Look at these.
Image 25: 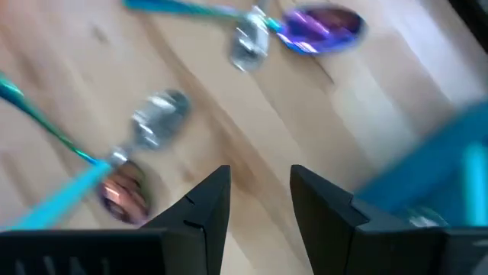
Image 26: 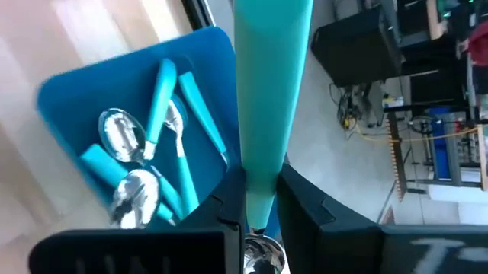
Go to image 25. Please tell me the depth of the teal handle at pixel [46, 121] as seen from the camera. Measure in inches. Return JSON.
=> {"answer_in": 8.4}
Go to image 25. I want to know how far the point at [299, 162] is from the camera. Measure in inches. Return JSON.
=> {"answer_in": 8.3}
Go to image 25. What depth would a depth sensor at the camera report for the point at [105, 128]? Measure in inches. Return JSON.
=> {"answer_in": 8.4}
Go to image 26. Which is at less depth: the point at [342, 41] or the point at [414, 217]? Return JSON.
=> {"answer": "point at [342, 41]"}
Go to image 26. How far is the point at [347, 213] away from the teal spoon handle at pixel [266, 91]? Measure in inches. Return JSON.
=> {"answer_in": 1.5}
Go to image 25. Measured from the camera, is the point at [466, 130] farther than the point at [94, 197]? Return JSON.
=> {"answer": false}
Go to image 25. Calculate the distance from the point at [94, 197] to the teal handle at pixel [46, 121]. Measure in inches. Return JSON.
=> {"answer_in": 3.0}
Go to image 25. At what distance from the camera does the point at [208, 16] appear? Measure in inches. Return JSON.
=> {"answer_in": 8.6}
